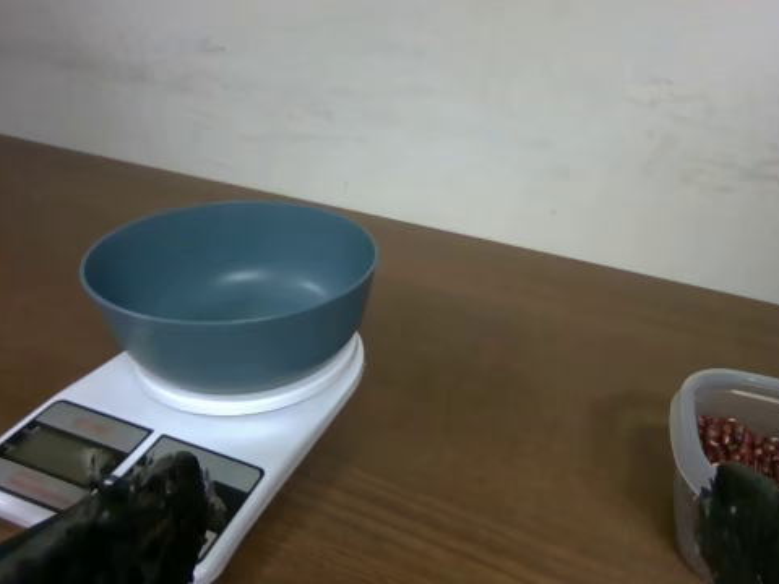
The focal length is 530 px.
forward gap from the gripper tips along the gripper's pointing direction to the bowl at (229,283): 29 cm
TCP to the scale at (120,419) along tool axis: 17 cm
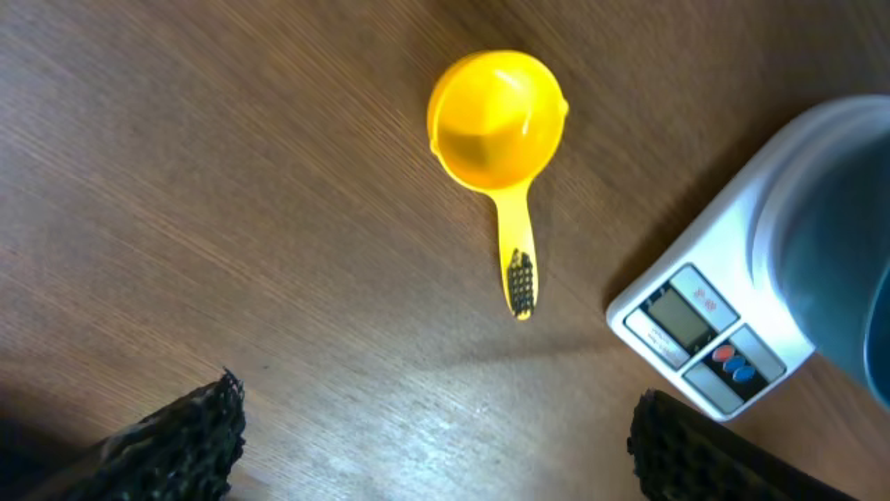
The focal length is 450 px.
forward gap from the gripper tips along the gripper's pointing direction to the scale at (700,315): 17 cm
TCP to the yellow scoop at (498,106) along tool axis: 17 cm
